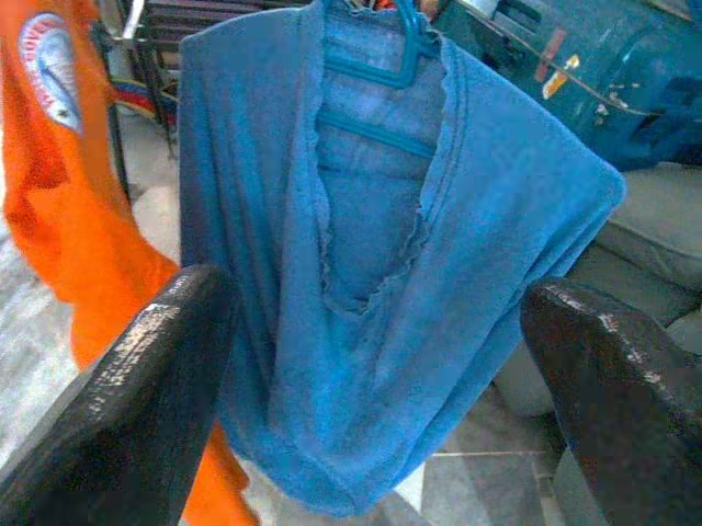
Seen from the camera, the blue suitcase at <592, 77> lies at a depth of 23.9 in.
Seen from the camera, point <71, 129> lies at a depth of 10.4 in.
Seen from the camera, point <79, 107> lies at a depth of 10.7 in.
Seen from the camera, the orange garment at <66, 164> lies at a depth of 10.5 in.
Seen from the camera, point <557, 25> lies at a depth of 25.9 in.
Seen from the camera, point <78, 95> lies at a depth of 10.8 in.
